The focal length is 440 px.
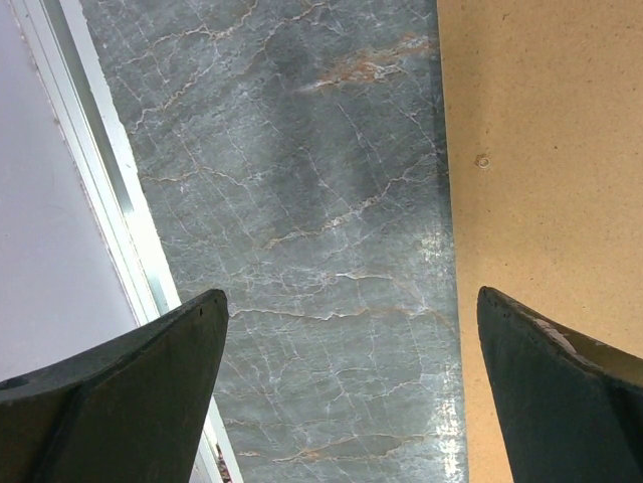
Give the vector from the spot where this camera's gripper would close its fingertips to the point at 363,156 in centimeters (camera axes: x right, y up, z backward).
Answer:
(0.6, 5.2, -1.7)

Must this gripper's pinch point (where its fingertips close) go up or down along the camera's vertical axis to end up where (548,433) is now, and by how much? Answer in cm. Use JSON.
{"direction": "down", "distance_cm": 2.3}

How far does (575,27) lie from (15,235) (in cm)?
27.2

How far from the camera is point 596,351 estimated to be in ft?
0.278

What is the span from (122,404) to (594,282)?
0.518ft

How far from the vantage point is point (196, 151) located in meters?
0.187

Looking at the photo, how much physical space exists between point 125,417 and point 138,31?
0.147 meters

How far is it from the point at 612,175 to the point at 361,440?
0.178 meters

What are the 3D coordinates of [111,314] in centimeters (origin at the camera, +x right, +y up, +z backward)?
(-14.0, -4.9, -30.0)

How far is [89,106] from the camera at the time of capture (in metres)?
0.215

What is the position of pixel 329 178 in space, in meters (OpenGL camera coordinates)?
(0.003, 0.025, -0.174)

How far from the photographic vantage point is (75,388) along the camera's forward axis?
7.2 cm

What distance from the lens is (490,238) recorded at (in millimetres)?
161

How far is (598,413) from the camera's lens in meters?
0.071

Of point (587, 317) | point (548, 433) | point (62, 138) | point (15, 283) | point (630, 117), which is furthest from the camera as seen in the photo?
point (62, 138)

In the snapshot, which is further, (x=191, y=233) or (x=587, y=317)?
(x=191, y=233)

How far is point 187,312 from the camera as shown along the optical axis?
11.9 cm

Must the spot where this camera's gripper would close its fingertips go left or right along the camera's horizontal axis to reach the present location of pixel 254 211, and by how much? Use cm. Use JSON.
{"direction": "left", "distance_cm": 3.8}

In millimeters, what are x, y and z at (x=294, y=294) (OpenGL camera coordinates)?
(-12, -25, -204)

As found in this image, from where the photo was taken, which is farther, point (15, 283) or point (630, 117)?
point (15, 283)

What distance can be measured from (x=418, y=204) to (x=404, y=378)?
3.53 inches

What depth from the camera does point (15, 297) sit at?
241 mm

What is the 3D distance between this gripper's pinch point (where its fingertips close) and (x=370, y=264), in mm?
39

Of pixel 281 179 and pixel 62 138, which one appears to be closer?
pixel 281 179

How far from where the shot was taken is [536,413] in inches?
3.80

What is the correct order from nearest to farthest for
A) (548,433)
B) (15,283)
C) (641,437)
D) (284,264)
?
(641,437)
(548,433)
(284,264)
(15,283)

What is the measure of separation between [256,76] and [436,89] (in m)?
0.067
